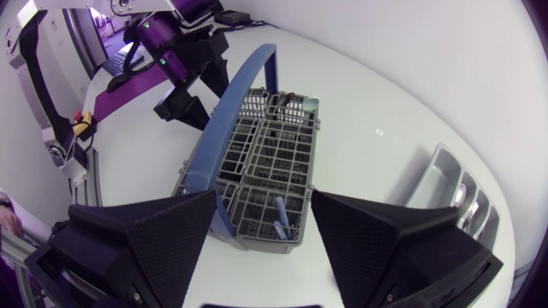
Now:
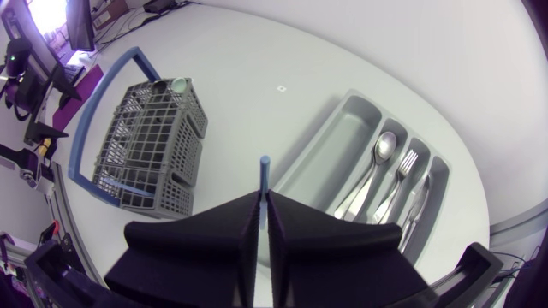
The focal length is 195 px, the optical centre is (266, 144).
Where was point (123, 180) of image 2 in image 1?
[242, 202]
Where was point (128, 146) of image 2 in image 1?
[246, 159]
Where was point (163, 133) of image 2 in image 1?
[299, 151]
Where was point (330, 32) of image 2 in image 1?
[411, 84]
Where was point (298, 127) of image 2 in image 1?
[395, 172]
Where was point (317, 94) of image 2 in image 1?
[407, 142]
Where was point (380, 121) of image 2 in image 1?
[460, 174]
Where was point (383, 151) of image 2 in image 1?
[457, 200]
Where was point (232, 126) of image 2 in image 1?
[336, 160]
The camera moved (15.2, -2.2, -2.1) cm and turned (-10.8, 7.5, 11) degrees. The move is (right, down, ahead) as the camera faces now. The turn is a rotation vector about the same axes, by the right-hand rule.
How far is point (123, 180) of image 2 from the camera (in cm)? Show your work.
Same point in image 1: (242, 202)
Lens distortion: too large to triangulate
Depth by eye: about 21.3 cm
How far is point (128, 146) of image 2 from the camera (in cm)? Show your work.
Same point in image 1: (246, 159)
Lens distortion: too large to triangulate
Depth by eye: about 23.6 cm
